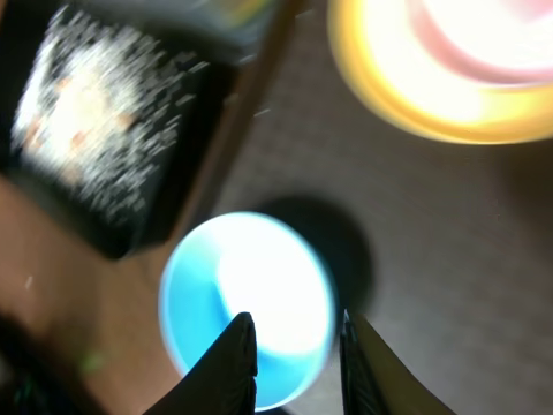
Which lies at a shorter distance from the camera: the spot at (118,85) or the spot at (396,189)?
the spot at (396,189)
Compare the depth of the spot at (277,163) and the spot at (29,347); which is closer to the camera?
the spot at (277,163)
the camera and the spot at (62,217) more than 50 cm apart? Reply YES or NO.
NO
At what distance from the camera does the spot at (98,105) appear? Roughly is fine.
about 36 cm
